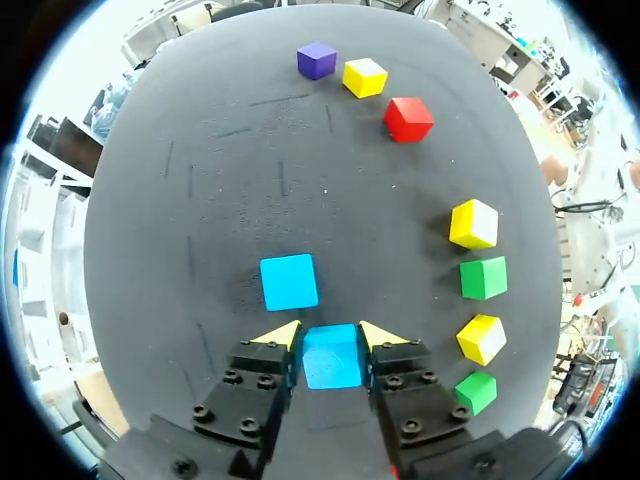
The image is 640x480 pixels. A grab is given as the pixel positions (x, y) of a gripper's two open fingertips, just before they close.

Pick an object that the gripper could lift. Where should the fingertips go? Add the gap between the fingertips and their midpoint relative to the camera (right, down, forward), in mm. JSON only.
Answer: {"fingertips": [[256, 287], [331, 275]], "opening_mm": 52, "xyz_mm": [-24, 25, 137]}

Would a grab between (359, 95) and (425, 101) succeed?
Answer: No

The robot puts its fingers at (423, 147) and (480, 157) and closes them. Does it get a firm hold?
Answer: No

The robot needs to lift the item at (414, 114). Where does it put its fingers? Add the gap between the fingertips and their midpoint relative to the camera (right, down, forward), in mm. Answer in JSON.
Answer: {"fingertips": [[374, 129], [433, 128]], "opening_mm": 64, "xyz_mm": [70, -106, 161]}

